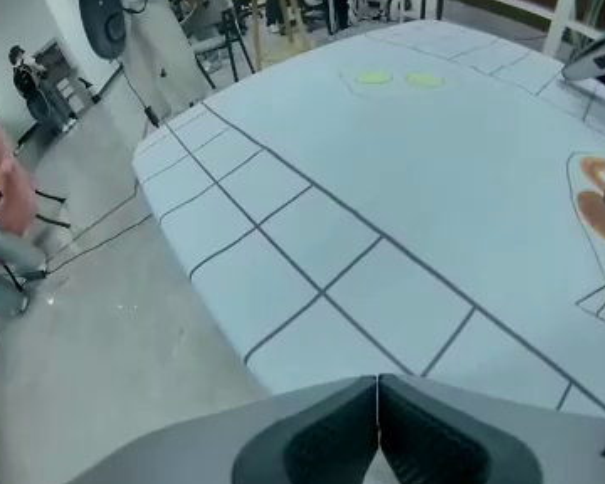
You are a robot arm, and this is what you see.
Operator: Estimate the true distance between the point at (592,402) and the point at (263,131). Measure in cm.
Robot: 32.1 centimetres
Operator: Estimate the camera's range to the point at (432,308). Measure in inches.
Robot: 4.6 inches
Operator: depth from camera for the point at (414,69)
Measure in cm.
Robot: 26.8 centimetres
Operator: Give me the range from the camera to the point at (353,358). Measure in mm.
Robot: 117 millimetres
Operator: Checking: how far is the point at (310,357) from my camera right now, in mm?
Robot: 125 millimetres
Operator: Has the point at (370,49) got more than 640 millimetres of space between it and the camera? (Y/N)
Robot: N
